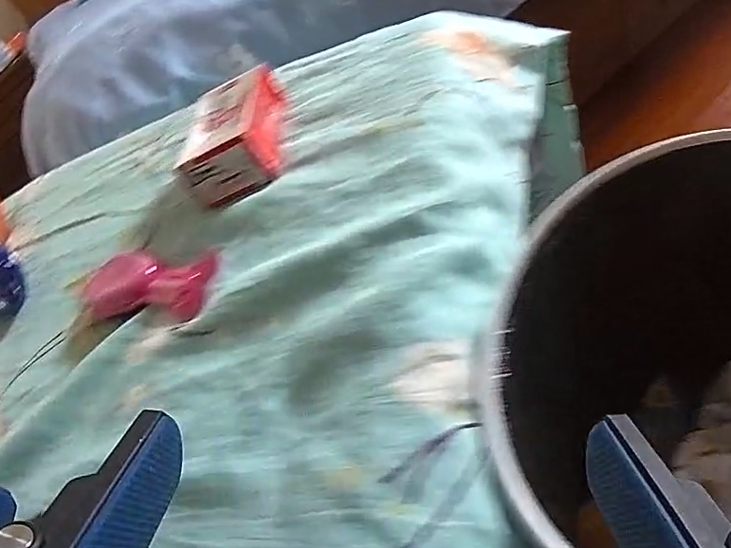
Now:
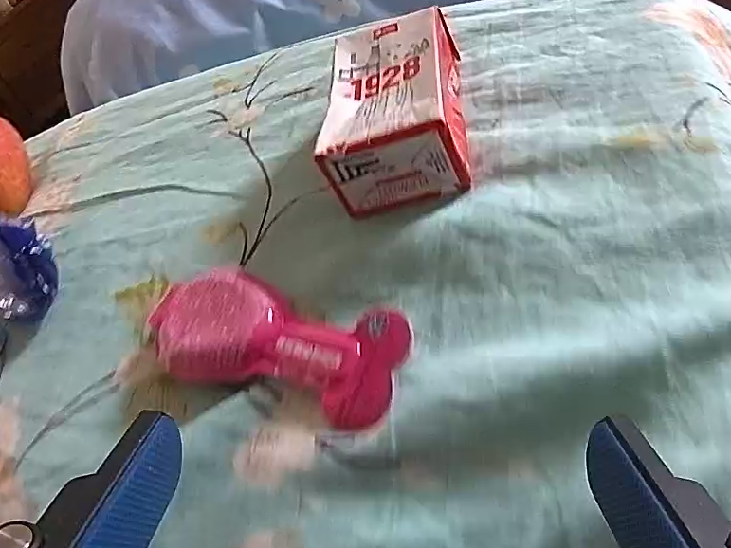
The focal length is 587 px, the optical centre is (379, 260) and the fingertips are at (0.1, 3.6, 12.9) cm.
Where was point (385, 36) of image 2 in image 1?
[230, 89]
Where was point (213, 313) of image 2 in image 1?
[117, 274]
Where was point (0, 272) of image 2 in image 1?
out of view
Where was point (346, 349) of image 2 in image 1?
[187, 277]
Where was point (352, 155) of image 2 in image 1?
[197, 165]
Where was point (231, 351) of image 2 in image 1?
[126, 292]
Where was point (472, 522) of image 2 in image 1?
[247, 355]
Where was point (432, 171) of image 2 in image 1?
[250, 170]
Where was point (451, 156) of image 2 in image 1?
[253, 156]
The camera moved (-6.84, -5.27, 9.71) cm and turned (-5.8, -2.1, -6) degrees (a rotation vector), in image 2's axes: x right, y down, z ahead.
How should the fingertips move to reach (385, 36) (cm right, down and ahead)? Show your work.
In image 1: (230, 89)
Lens distortion: too large to triangulate
Estimated depth ≈ 23.2 cm
Right of the camera ≈ 0.3 cm
Down from the camera ≈ -9.3 cm
From the fingertips = (right, down, depth) - fingertips = (0.3, -9.3, 23.2) - (0.1, 3.6, 12.9) = (0.2, -12.9, 10.3) cm
Between the fingers? no
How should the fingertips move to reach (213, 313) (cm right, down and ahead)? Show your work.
In image 1: (117, 274)
Lens distortion: large, but it mostly cancels out here
Without the rotation = (117, 274) rotated by (5.8, 2.1, 6) degrees = (144, 189)
Disparity in y = 189 - 313 = -124 px
Pixels from centre = 189 - 260 = -71 px
Depth = (focal length · move down - pixels from centre · move ahead) / disparity = (587 · (-5.27) - (-71) · 9.71) / (-124) = (-3093.49 - (-689.41)) / (-124) = -2404.08 / (-124) = 19.4 cm
Right of the camera = (x - centre x) · depth / focal length = (213 - 379) · 19.4 / 587 = -5.5 cm
Down from the camera = (y - centre y) · depth / focal length = (313 - 260) · 19.4 / 587 = 1.8 cm
From the fingertips = (right, down, depth) - fingertips = (-5.5, 1.8, 19.4) - (0.1, 3.6, 12.9) = (-5.6, -1.8, 6.5) cm
Between the fingers? no
